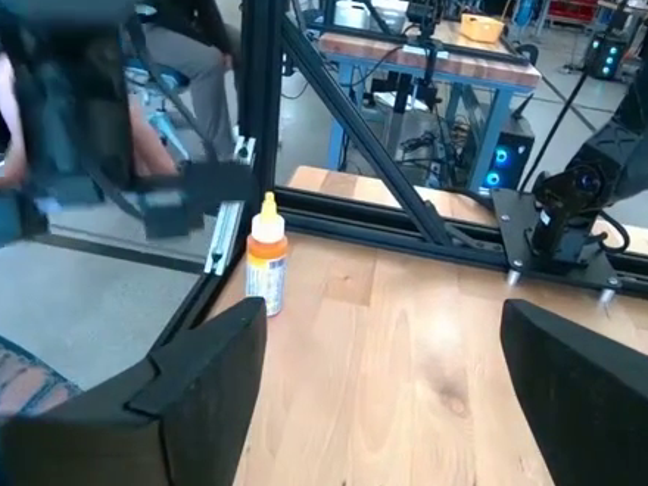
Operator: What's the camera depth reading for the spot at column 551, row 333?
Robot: around 84 millimeters
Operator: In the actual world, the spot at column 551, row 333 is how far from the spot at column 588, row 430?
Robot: around 17 millimeters
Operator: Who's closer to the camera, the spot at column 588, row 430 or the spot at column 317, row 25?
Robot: the spot at column 588, row 430
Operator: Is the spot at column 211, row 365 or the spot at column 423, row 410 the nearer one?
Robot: the spot at column 211, row 365
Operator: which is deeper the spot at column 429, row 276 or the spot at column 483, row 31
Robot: the spot at column 483, row 31
